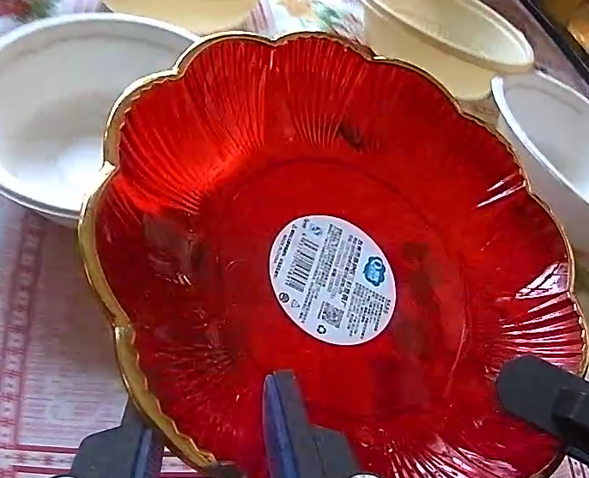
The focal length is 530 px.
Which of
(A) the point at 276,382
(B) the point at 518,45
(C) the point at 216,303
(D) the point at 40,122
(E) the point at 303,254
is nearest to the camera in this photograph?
(A) the point at 276,382

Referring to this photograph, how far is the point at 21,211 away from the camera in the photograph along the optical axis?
20.9 cm

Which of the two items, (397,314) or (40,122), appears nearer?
(397,314)

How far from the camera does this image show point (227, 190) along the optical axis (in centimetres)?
16.8

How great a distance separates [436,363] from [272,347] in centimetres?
5.9

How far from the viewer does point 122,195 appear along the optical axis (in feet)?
0.43

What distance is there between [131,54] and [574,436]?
9.71 inches

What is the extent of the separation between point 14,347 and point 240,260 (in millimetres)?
93

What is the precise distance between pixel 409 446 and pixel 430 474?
0.040 ft

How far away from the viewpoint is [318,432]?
0.10m

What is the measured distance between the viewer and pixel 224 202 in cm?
16.5

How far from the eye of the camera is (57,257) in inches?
7.96

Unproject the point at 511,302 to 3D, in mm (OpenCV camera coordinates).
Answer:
(80, 22, 181)

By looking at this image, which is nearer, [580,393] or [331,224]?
[580,393]

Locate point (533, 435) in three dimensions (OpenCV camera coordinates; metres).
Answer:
(0.074, 0.057, 0.140)

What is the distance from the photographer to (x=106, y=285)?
0.12 meters

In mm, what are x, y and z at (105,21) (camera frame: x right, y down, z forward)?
(-90, -109, 235)

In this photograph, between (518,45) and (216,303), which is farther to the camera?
(518,45)

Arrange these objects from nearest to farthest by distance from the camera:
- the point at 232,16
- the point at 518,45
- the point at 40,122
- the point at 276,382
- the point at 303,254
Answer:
the point at 276,382, the point at 303,254, the point at 40,122, the point at 232,16, the point at 518,45

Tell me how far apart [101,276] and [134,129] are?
46 millimetres

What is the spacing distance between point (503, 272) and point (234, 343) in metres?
0.11

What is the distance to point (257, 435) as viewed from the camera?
128 mm

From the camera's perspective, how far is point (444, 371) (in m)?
0.17
